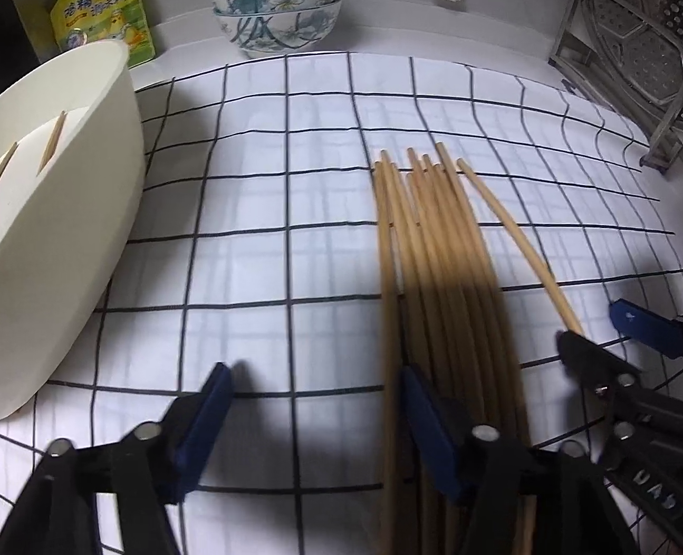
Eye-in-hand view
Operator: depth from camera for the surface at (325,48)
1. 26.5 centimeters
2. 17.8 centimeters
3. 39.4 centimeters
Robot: 1
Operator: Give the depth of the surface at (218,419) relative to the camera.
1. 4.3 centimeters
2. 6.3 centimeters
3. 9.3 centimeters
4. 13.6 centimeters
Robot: 3
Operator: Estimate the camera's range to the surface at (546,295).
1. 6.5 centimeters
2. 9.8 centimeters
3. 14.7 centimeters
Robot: 3
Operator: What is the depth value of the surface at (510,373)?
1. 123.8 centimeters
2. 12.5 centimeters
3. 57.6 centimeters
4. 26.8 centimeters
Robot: 2
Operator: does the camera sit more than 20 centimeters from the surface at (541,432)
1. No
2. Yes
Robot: 1
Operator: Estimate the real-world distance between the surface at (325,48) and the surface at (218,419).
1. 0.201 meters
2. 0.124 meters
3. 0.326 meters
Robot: 3
